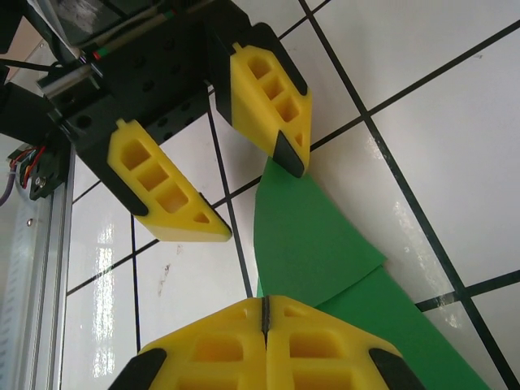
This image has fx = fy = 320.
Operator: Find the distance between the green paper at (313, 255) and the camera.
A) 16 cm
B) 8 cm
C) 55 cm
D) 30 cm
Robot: A
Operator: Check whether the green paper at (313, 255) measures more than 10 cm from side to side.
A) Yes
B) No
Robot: B
